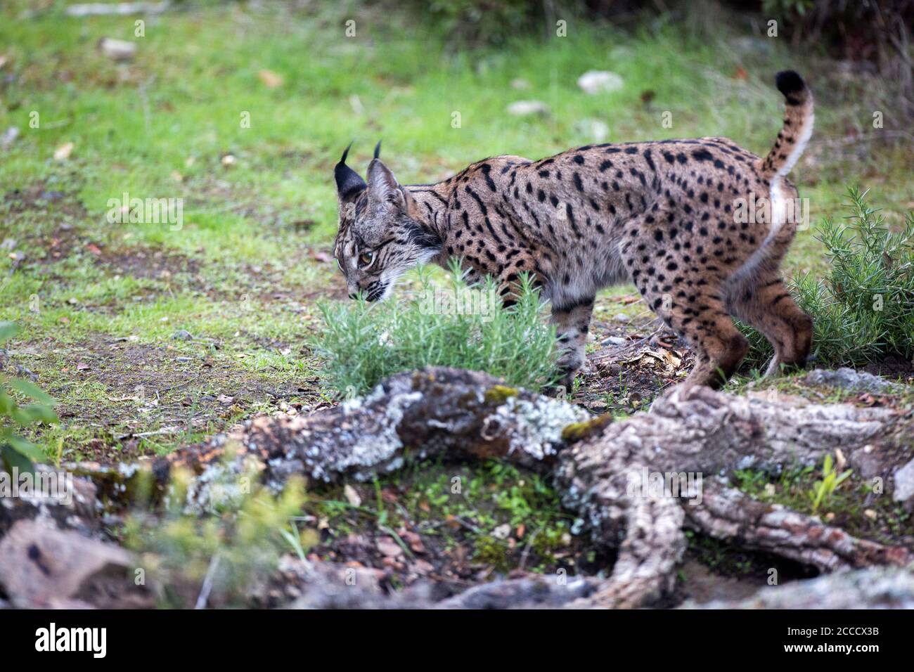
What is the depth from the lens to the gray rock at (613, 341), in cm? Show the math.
Edges: (600, 342), (627, 342)
True span parallel to the image plane ~ 21.1 cm
Span in pixels = 627 - 600 = 27 px
Focal length ~ 990 px
Depth = focal length * true span / span in pixels = 990 * 21.1 / 27 = 773.7 cm
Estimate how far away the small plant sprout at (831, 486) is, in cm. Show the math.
Edges: (848, 469), (814, 513)
True span parallel to the image plane ~ 25.5 cm
Span in pixels = sqrt((848 - 814)**2 + (513 - 469)**2) = 56 px
Depth = focal length * true span / span in pixels = 990 * 25.5 / 56 = 450.8 cm
